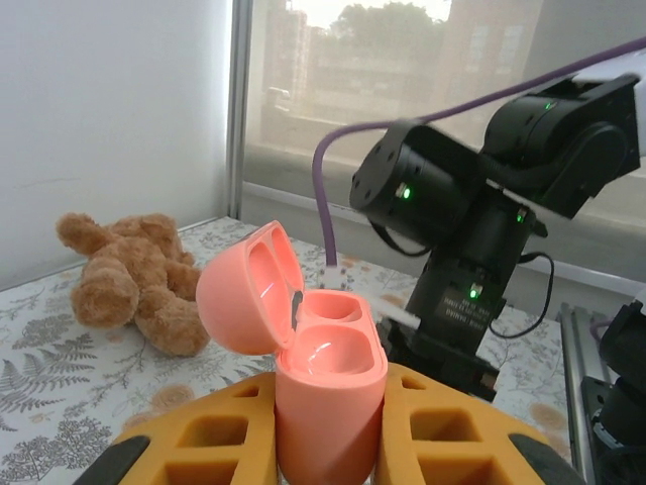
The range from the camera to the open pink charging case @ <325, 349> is 3 inches.
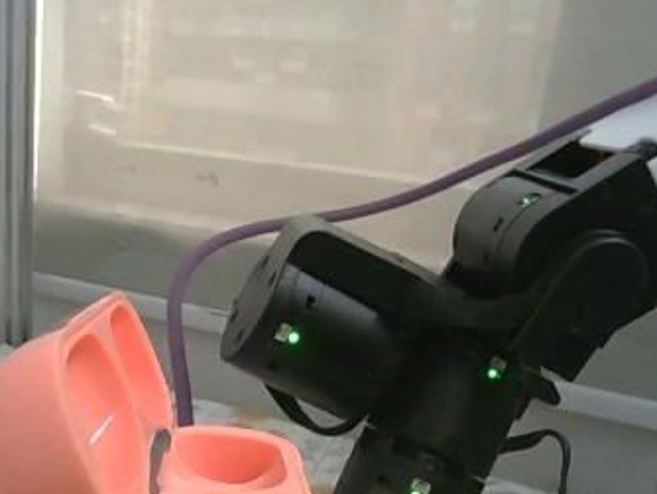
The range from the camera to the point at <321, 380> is 12 inches.
